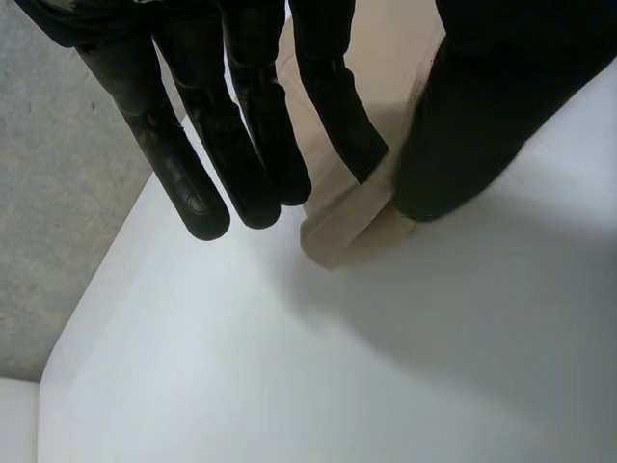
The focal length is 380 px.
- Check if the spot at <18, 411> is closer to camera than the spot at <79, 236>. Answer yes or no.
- Yes
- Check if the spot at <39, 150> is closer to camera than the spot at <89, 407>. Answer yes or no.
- No
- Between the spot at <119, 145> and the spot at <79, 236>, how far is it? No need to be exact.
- 0.13 metres
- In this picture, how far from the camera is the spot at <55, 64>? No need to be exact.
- 0.44 metres
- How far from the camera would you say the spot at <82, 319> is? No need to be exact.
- 0.46 metres
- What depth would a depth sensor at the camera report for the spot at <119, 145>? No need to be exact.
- 0.50 metres
